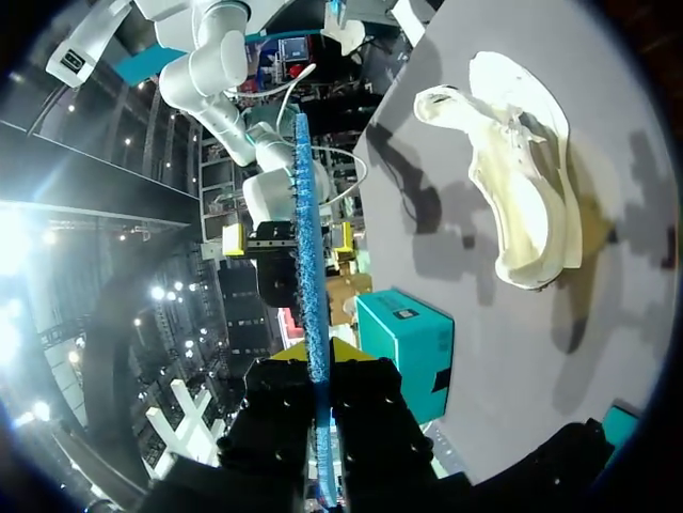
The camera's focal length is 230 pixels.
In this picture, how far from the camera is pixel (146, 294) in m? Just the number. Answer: 3.84
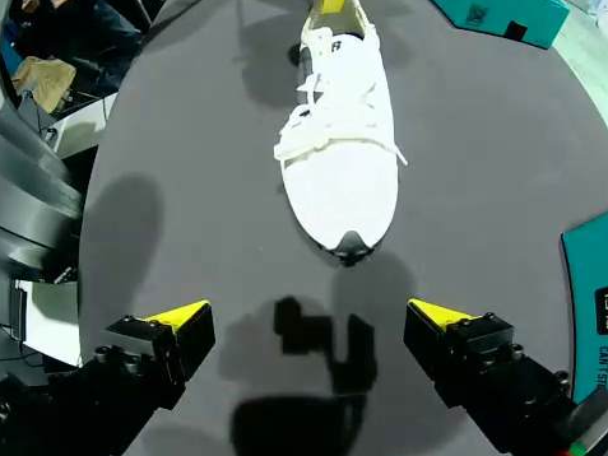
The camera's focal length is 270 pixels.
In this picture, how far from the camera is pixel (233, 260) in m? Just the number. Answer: 0.25
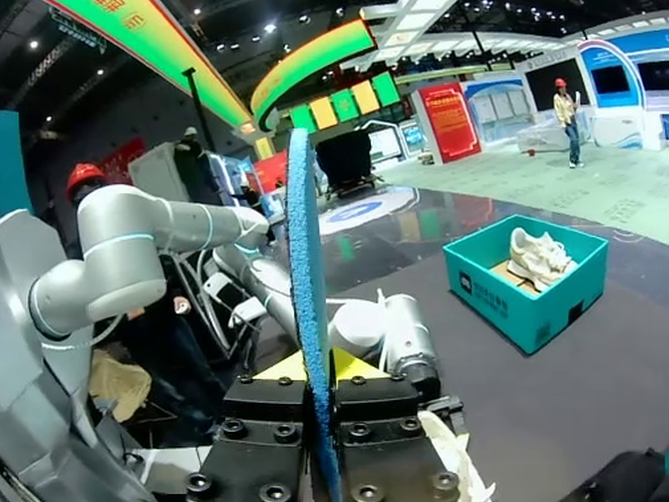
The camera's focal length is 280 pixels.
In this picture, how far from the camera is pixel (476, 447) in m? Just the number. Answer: 0.33
